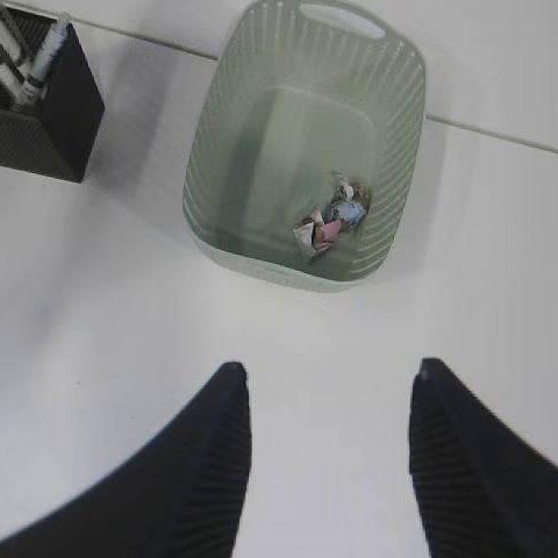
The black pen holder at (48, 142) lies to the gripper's left.
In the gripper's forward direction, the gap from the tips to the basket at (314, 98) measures 42.9 cm.
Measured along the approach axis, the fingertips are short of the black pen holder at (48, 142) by 29.1 cm.
